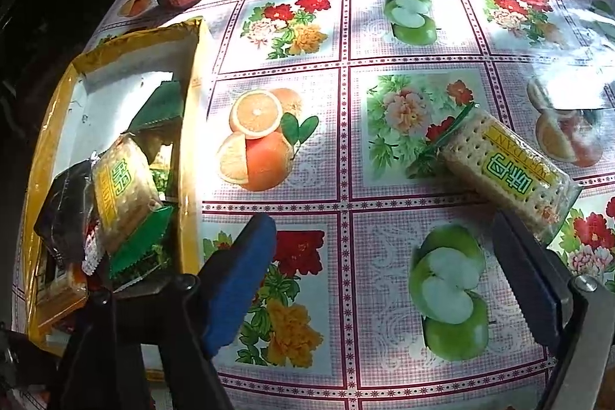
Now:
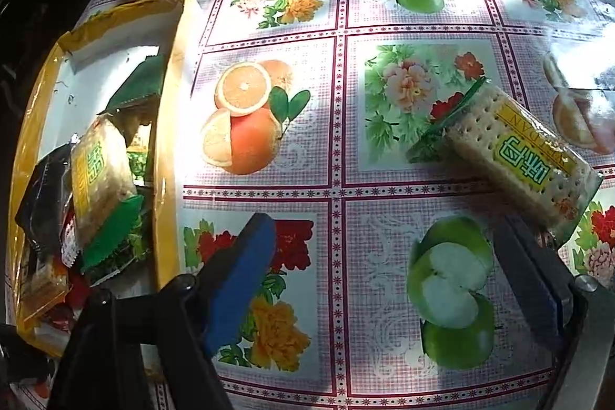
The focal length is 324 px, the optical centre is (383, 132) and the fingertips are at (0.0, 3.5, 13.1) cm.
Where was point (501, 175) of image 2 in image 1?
[489, 187]
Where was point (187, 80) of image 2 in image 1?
[203, 105]
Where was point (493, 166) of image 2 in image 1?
[482, 179]
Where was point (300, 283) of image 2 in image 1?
[313, 287]
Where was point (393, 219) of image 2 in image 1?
[395, 228]
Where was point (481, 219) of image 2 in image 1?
[472, 227]
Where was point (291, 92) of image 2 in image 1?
[300, 117]
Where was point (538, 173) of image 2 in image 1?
[522, 184]
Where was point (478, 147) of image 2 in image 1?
[468, 164]
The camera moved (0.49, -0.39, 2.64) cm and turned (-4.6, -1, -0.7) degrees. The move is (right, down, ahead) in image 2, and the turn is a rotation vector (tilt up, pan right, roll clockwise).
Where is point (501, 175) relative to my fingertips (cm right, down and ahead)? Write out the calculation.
Same point in image 1: (489, 187)
Lens distortion: small
With the camera's turn undone = (489, 187) rotated by (4.6, 1, 0.7) degrees = (494, 162)
Disparity in y = 162 - 175 = -13 px
Pixels from centre = 162 - 132 = 30 px
Depth = (focal length * move down - pixels from centre * move ahead) / disparity = (324 * (-0.39) - 30 * 2.64) / (-13) = (-126.36 - 79.2) / (-13) = -205.56 / (-13) = 15.8 cm
Right of the camera ~ 6.1 cm
Down from the camera ~ 2.2 cm
From the fingertips = (right, down, depth) - fingertips = (6.1, 2.2, 15.8) - (0.0, 3.5, 13.1) = (6.1, -1.3, 2.7) cm
Between the fingers? no
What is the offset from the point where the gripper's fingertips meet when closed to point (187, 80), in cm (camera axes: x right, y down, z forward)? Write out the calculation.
Same point in image 1: (203, 105)
Lens distortion: too large to triangulate
Depth by eye ~ 21.1 cm
Right of the camera ~ -14.9 cm
Down from the camera ~ -4.0 cm
From the fingertips = (right, down, depth) - fingertips = (-14.9, -4.0, 21.1) - (0.0, 3.5, 13.1) = (-14.9, -7.5, 8.0) cm
Between the fingers? no
